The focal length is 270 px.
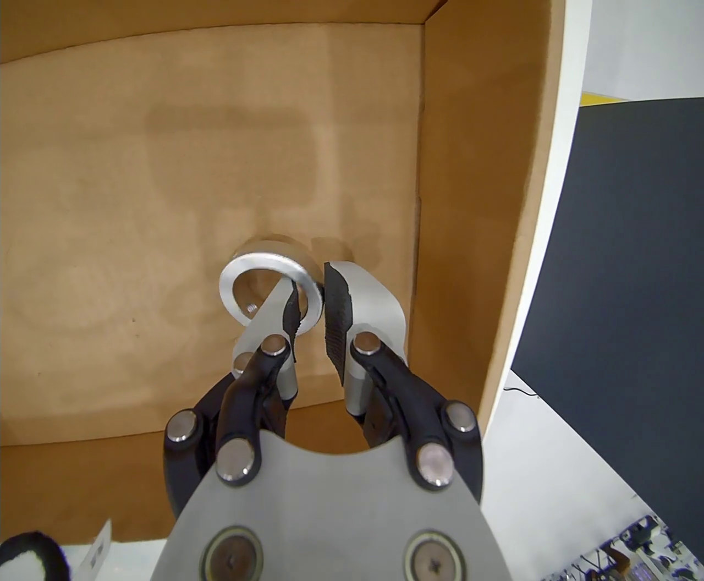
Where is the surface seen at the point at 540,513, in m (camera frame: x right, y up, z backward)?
(1.860, -2.075, -2.126)

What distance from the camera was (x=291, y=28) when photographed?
0.099 metres

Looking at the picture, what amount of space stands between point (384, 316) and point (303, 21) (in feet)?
0.395

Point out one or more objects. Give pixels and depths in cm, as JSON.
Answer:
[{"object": "box", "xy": [484, 231], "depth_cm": 9.3}, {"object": "small white tag", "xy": [97, 546], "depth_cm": 10.8}]

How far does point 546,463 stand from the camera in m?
1.777

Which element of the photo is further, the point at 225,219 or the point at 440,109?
the point at 225,219

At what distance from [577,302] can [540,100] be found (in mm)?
754

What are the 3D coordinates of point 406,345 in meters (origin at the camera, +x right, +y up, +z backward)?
(0.045, -0.041, -0.169)

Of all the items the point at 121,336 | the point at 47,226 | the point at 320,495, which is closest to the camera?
the point at 320,495

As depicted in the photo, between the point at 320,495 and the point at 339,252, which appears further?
the point at 339,252

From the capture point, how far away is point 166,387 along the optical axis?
0.156m

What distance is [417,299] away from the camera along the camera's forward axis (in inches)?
6.05

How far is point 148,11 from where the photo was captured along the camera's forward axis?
0.084 metres

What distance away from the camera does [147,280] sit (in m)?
0.130

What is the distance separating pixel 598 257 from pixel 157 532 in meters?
0.805

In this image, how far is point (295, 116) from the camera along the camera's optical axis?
4.40 inches

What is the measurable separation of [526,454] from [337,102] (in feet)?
7.840

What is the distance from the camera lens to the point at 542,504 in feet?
6.773
